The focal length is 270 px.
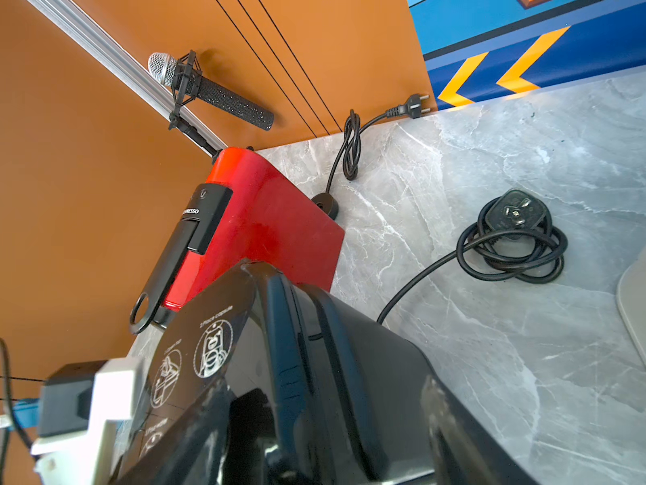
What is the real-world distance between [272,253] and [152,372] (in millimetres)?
191

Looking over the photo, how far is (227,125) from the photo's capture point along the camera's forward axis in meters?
0.710

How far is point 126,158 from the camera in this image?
65.3 cm

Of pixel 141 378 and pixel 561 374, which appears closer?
pixel 141 378

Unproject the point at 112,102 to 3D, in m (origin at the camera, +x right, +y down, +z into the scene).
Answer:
(-0.486, -0.300, 0.626)

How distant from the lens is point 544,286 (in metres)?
0.262

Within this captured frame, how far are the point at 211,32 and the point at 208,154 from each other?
0.361 metres

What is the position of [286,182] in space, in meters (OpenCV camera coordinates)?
(-0.047, -0.073, 0.352)

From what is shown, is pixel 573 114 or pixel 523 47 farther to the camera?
pixel 523 47

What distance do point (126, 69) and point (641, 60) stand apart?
0.905 metres

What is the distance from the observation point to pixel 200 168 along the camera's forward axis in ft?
2.568

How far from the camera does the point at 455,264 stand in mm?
318

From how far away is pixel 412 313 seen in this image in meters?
0.320

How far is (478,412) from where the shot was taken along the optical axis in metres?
0.249

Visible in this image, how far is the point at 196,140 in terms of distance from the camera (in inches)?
23.42

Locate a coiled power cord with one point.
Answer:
[514, 239]

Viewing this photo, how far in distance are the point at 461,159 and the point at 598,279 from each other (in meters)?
0.201

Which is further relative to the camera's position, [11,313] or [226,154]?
[11,313]
